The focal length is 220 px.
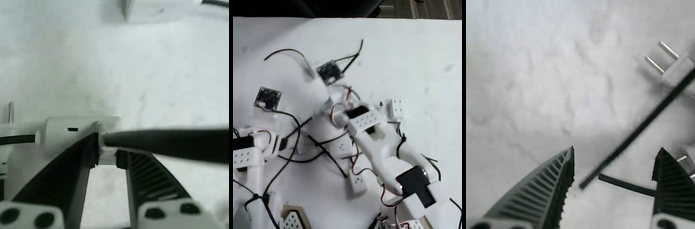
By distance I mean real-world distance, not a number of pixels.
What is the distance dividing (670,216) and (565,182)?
4.9 cm

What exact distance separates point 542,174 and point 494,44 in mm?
93

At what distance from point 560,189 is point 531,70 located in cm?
7.8

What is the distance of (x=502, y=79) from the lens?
0.474 ft

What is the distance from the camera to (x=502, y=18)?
14.0 cm

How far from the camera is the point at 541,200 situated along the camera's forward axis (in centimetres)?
8.9

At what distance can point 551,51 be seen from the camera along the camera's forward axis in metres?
0.138

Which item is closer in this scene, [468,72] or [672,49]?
[672,49]

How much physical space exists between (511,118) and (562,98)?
37mm

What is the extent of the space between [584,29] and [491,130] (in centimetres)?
9.0

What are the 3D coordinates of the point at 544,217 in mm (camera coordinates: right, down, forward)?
(-13, 38, 81)

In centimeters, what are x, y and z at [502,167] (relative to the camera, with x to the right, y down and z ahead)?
(-5.3, 3.6, 15.0)

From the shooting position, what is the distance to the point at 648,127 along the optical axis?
0.434 feet

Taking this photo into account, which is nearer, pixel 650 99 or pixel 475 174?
pixel 650 99

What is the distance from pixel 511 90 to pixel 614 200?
9.7 cm

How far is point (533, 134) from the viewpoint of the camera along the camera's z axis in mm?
144

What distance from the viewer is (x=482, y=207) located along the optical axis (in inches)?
6.09

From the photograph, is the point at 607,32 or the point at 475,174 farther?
the point at 475,174

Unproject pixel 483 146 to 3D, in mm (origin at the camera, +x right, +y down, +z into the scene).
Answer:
(-67, 22, 151)

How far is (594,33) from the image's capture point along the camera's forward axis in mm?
132

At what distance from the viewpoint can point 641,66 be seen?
0.426ft
